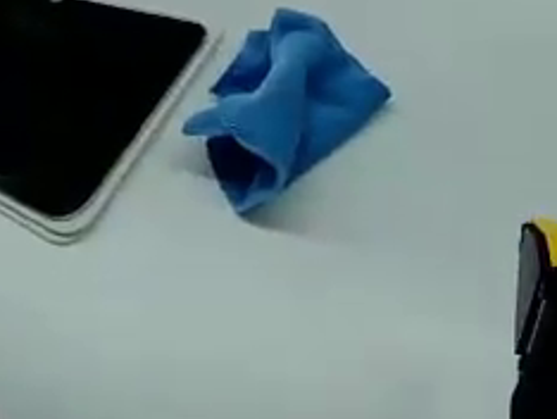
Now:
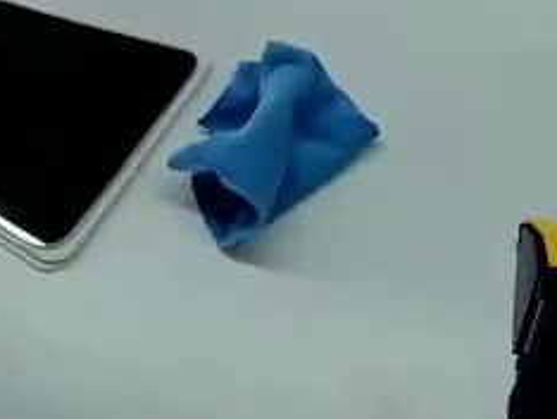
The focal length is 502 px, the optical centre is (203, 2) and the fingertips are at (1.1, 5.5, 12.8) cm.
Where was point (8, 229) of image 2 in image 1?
[19, 207]
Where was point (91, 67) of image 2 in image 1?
[100, 45]
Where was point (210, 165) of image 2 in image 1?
[227, 128]
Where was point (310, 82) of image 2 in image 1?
[321, 47]
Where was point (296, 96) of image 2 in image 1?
[307, 61]
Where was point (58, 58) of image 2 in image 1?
[66, 37]
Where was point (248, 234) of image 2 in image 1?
[267, 196]
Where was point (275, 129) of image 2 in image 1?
[288, 93]
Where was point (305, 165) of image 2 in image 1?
[320, 127]
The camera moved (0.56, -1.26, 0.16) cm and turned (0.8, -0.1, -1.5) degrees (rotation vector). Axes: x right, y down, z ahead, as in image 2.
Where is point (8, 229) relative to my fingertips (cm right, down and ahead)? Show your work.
Match in image 1: (19, 207)
Lens distortion: too large to triangulate
Depth by eye ≈ 22.2 cm
Right of the camera ≈ -9.9 cm
Down from the camera ≈ 11.5 cm
Offset = (right, down, depth) - fingertips = (-9.9, 11.5, 22.2) - (1.1, 5.5, 12.8) = (-11.0, 6.0, 9.4) cm
Is that point where the fingertips would close? no
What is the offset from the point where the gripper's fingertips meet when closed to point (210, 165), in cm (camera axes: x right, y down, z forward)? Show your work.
Match in image 1: (227, 128)
Lens distortion: too large to triangulate
Depth by eye ≈ 21.1 cm
Right of the camera ≈ 0.3 cm
Down from the camera ≈ 7.1 cm
Offset = (right, down, depth) - fingertips = (0.3, 7.1, 21.1) - (1.1, 5.5, 12.8) = (-0.8, 1.6, 8.3) cm
Is that point where the fingertips would close? no
